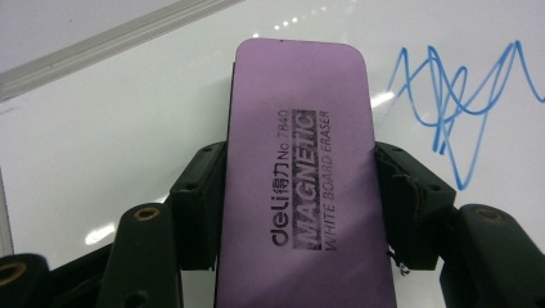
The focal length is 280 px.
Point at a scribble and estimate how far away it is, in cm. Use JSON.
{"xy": [449, 95], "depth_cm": 13.4}
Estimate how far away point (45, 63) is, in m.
0.151
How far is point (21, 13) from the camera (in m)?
0.175
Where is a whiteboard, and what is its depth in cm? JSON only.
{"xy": [104, 131], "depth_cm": 13.5}
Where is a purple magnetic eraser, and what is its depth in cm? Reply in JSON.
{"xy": [303, 258], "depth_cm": 7.6}
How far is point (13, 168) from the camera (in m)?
0.130
